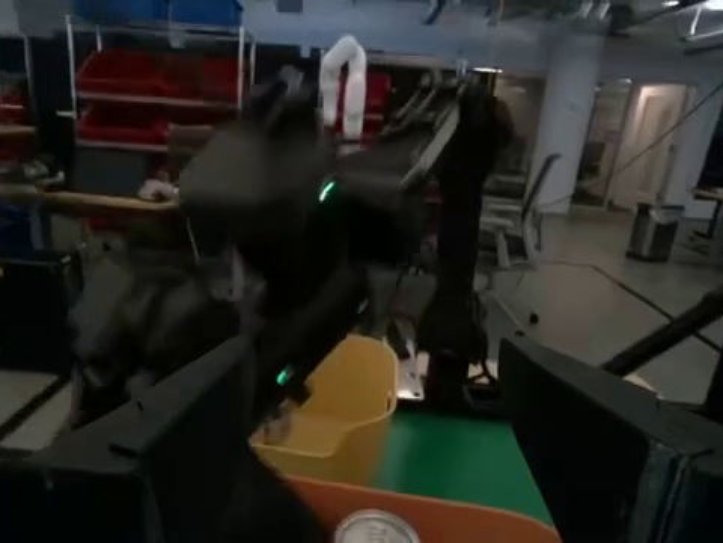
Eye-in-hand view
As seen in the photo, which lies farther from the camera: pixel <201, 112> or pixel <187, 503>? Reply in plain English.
The more distant is pixel <201, 112>.
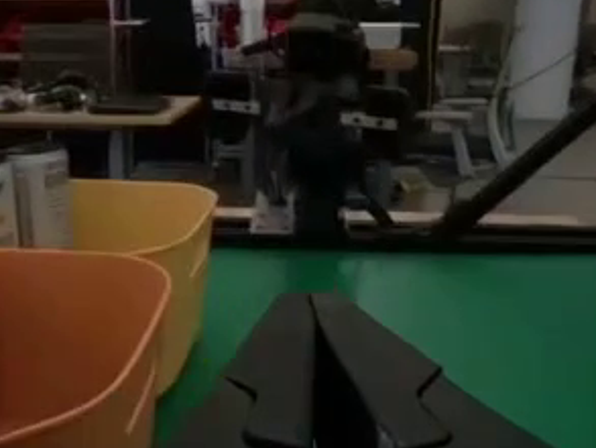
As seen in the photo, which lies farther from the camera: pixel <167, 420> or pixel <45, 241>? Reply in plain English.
The more distant is pixel <45, 241>.
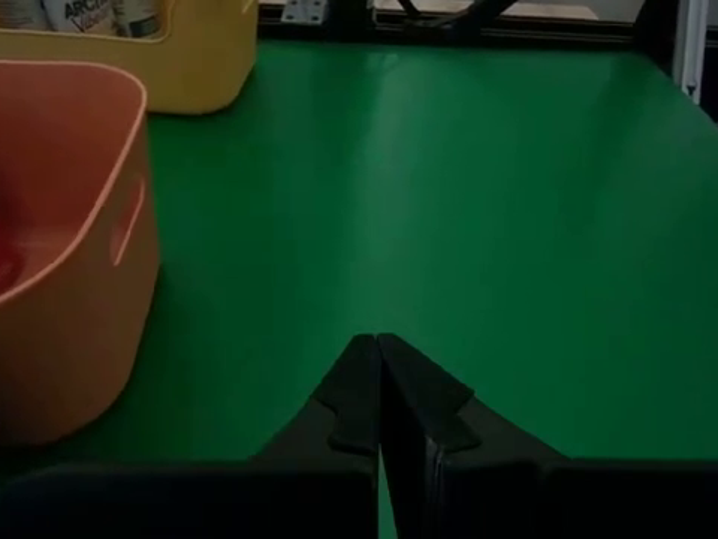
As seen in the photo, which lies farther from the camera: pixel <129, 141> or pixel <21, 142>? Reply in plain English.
The more distant is pixel <21, 142>.
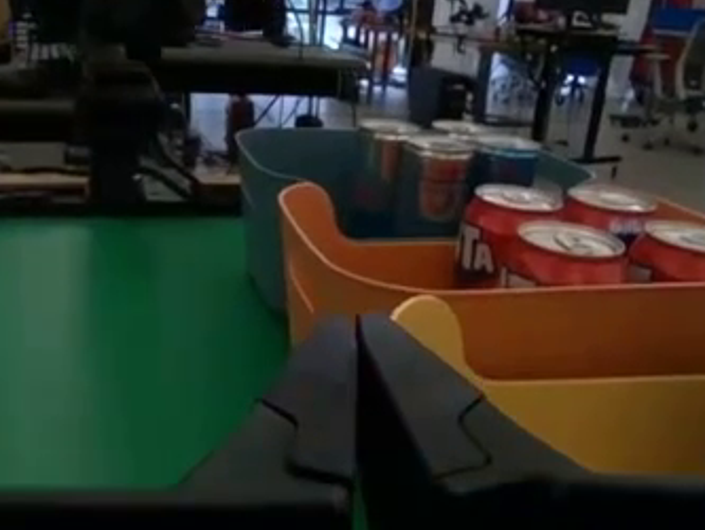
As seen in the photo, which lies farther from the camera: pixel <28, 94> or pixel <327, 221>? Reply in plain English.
The more distant is pixel <28, 94>.
